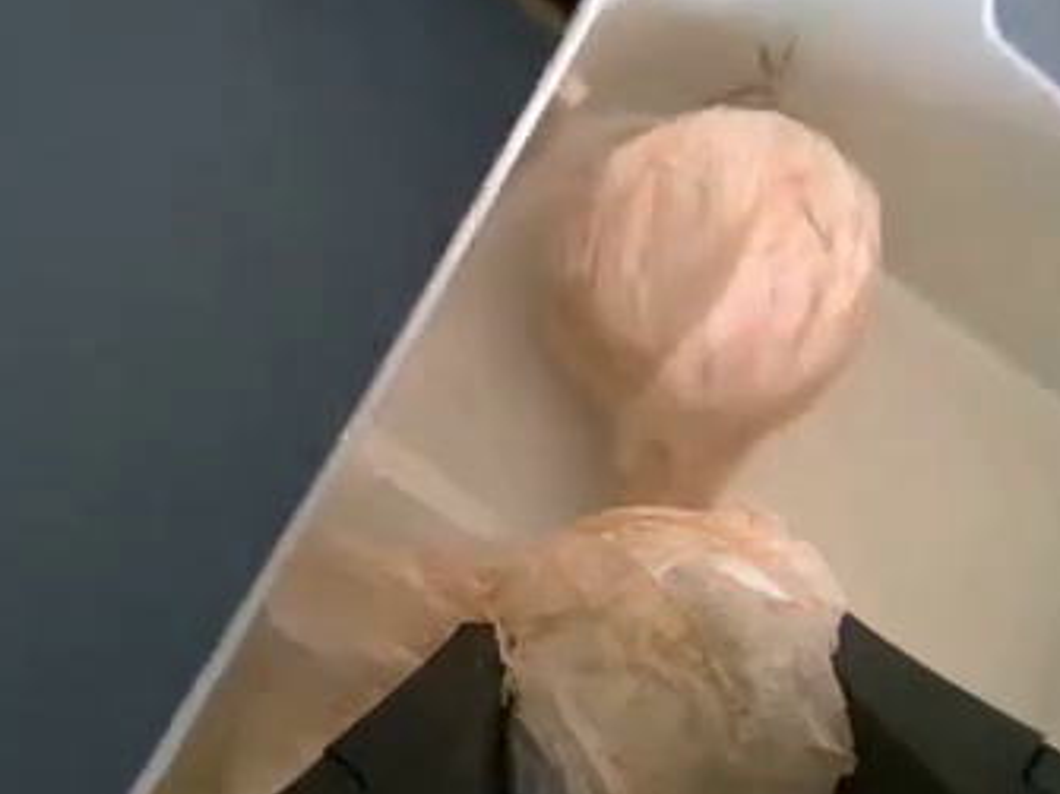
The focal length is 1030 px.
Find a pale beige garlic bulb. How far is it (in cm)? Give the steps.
Position in the image: (719, 219)
Edges: (591, 393), (835, 149)
Size in pixels = √((835 - 591)² + (393 - 149)²) = 345 px
Real size ≈ 4.4 cm
Depth = focal length × real size / size in pixels = 1030 × 4.4 / 345 = 13.1 cm
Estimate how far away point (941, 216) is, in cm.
15.9
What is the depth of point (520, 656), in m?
0.093
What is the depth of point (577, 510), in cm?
16.3
